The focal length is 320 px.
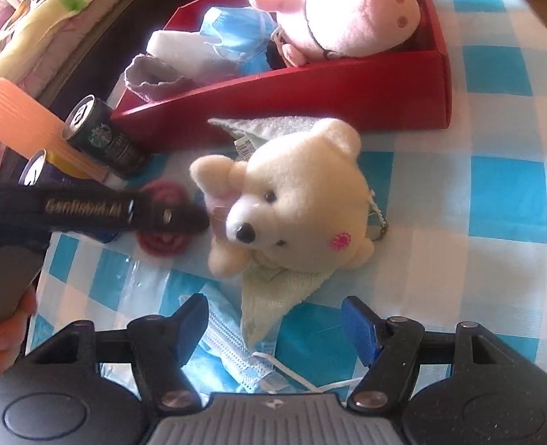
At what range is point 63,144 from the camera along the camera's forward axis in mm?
296

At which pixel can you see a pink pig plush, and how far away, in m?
[342, 17], 0.137 m

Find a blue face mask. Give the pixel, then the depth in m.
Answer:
(236, 351), 0.214 m

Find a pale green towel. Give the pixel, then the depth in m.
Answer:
[276,299], 0.199 m

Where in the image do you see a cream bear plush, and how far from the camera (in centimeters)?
[298,202], 15.9 centimeters

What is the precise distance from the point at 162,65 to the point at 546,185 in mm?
297

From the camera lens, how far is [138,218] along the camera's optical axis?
150 mm

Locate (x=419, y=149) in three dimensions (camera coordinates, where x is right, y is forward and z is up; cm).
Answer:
(10.0, 20.5, 5.0)

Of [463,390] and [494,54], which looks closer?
[463,390]

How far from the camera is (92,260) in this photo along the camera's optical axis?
31.9 cm

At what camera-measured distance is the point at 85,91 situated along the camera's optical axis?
52.4cm

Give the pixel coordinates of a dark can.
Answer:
(104, 136)

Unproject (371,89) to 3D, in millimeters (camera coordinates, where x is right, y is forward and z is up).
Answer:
(60, 182, 81)

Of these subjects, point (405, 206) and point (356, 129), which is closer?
point (405, 206)

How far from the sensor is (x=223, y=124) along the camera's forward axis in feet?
0.758

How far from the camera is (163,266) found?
27.0 centimetres

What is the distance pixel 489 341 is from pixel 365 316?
0.042 meters

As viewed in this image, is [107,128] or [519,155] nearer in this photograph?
[519,155]

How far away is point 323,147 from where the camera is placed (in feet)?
0.519

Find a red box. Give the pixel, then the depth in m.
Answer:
(359, 92), 0.187 m

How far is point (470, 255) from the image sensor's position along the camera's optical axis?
6.63 inches

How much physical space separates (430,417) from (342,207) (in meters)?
0.120

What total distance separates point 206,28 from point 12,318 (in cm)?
22.4
